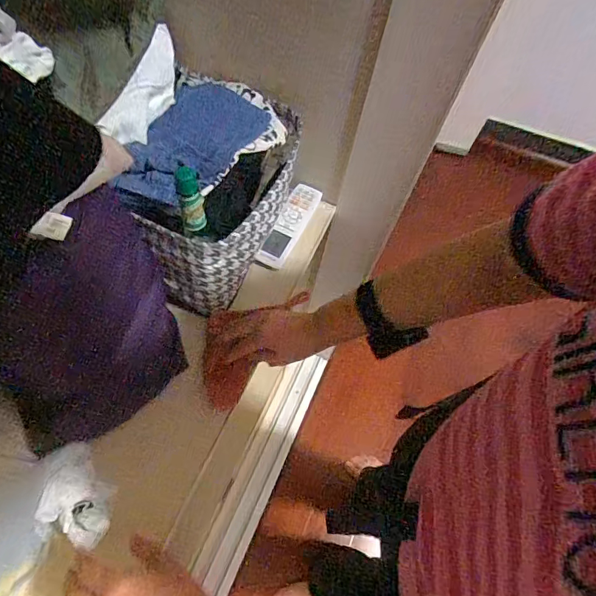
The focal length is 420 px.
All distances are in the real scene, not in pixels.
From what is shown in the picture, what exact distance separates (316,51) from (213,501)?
3.417 ft

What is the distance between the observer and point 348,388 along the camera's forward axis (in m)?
1.23

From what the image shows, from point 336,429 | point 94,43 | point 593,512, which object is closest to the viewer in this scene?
point 593,512

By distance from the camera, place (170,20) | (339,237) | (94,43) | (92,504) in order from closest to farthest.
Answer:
(92,504)
(94,43)
(170,20)
(339,237)

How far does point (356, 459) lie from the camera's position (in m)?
1.23

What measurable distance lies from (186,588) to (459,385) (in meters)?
1.04

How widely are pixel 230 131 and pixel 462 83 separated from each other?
0.929 ft

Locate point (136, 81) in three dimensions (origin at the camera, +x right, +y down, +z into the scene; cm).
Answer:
(-21.2, -28.0, 53.8)

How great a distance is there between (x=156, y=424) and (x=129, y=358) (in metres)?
0.09

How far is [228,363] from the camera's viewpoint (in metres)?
0.55

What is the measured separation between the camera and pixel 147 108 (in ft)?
1.87

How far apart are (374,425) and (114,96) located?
41.96 inches

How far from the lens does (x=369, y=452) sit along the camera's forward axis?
123.9 centimetres

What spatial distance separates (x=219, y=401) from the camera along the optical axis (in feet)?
1.80

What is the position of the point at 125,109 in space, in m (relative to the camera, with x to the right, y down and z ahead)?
(-0.231, -0.248, 0.544)

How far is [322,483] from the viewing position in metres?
1.20

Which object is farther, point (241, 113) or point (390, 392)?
point (390, 392)

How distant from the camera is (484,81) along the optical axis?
1.674ft

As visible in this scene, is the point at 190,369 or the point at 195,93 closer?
the point at 190,369

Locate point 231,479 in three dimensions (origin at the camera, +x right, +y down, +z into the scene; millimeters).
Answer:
(-187, 501, 1110)

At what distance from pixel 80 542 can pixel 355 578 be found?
90.6 centimetres

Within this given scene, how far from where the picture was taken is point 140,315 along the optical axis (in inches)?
20.35

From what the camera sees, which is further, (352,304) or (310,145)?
(310,145)
